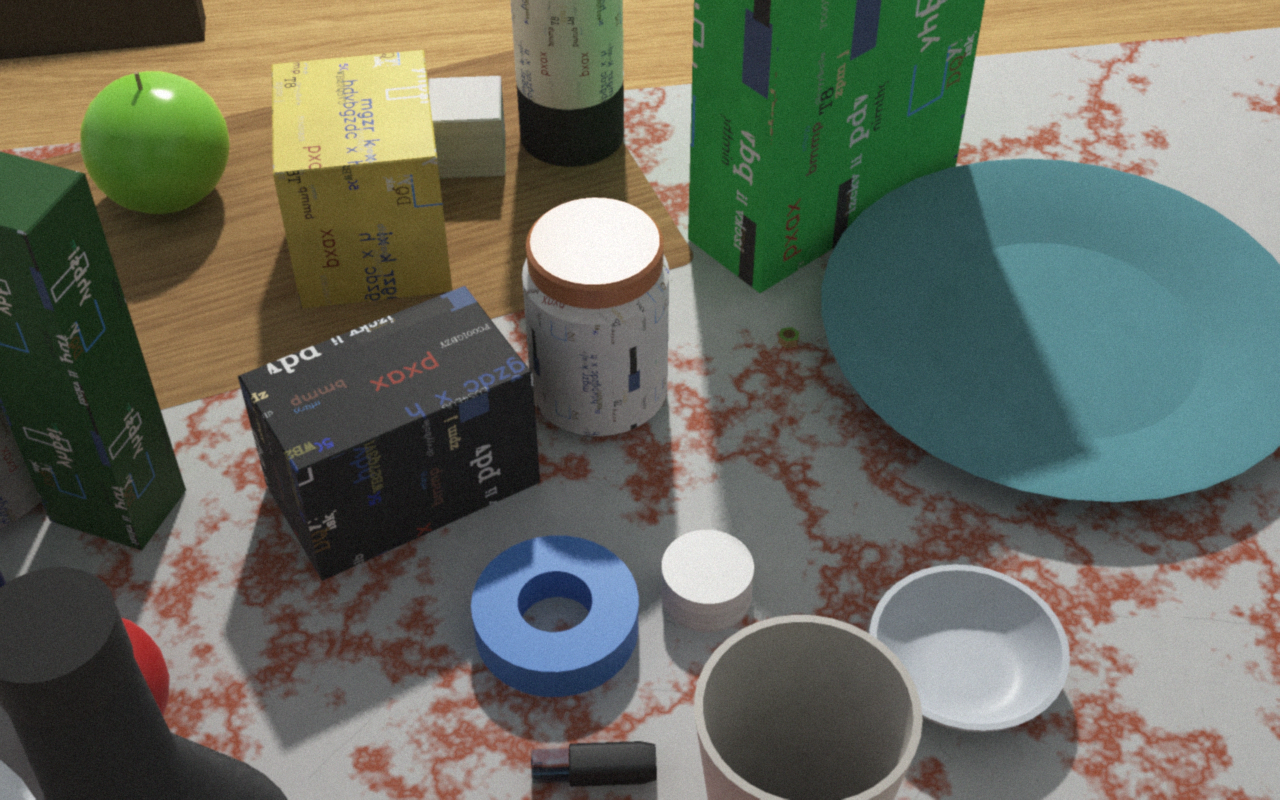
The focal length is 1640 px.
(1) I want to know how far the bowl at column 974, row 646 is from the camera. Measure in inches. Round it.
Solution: 28 inches
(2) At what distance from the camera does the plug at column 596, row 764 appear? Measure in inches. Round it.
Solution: 26 inches
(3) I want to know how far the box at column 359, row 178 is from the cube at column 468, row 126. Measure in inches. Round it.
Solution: 5 inches
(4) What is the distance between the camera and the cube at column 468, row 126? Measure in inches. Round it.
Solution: 35 inches
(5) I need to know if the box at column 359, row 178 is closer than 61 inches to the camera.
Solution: yes
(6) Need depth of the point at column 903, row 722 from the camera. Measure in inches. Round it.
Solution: 22 inches
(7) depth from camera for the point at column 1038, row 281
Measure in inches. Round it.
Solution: 34 inches
